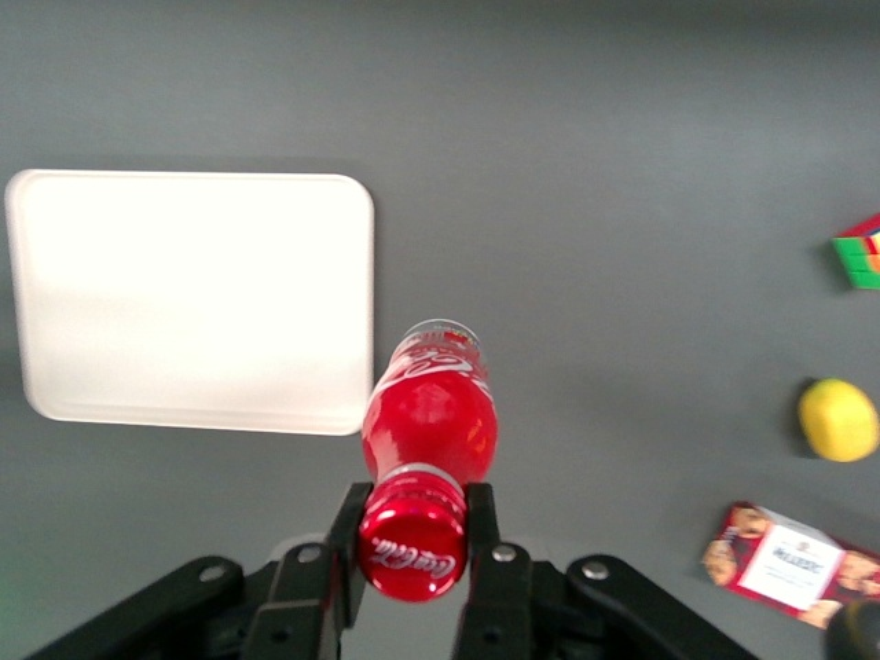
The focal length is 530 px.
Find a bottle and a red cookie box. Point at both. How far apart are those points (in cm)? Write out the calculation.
Bottle: at (429, 433), depth ≈ 17.1 cm
Red cookie box: at (784, 564), depth ≈ 51.9 cm
Gap across the image ≈ 39.4 cm
Depth gap = 51.9 - 17.1 = 34.8 cm
Total distance = sqrt(gap across the image^2 + depth gap^2) = sqrt(39.4^2 + 34.8^2) = 52.6 cm
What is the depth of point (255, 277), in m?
0.55
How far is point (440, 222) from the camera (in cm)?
53.0
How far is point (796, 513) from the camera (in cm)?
55.4
